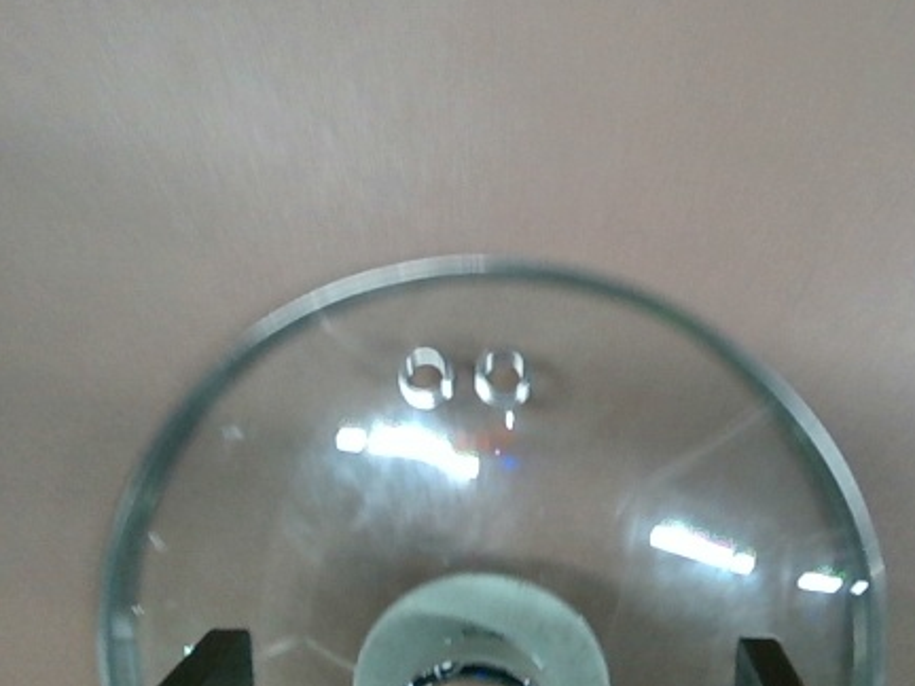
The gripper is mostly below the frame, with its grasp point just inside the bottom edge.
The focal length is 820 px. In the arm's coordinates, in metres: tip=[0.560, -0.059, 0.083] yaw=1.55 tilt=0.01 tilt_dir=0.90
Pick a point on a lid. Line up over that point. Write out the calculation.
Lid: pixel (494, 500)
Going straight down, the gripper lands at: (506, 587)
Offset right in the picture ≈ -0.004 m
Offset up in the picture ≈ 0.015 m
Picture right, in the arm's axes = (cos(yaw), sin(yaw)) = (cos(1.55), sin(1.55)) = (0.021, 1.000)
Picture up, in the arm's axes = (-sin(yaw), cos(yaw)) = (-1.000, 0.021)
Move = offset right × picture right + offset up × picture up = -0.004 × (0.021, 1.000) + 0.015 × (-1.000, 0.021) = (-0.015, -0.004) m
Goal = tip + move = (0.560, -0.059) + (-0.015, -0.004) = (0.545, -0.063) m
Length of the move = √((-0.015)² + (-0.004)²) = 0.016 m
Lined up before the move (within 0.02 m)? 0.016 < 0.02, so yes
